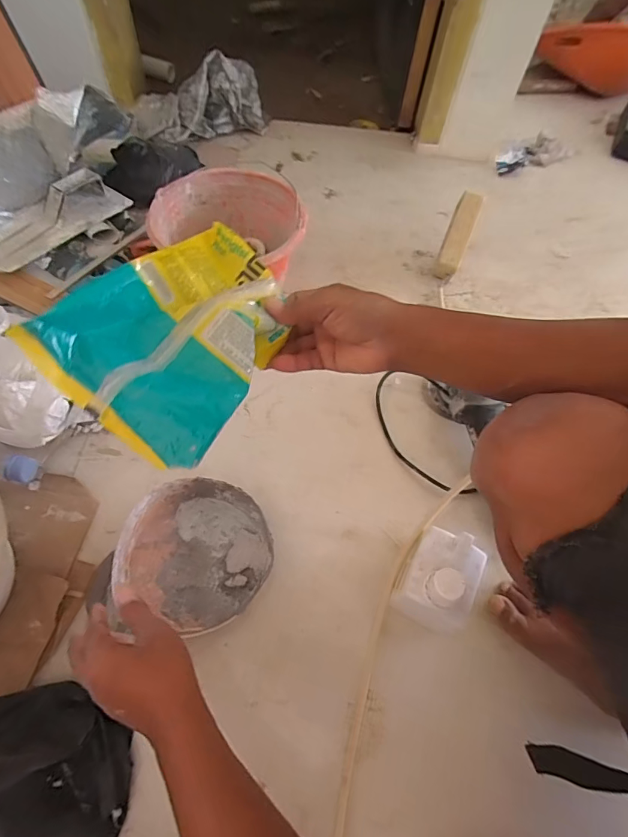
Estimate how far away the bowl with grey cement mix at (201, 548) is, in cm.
53.9
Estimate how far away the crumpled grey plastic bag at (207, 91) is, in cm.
110.0
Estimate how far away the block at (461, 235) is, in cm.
84.7
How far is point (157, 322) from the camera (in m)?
0.334
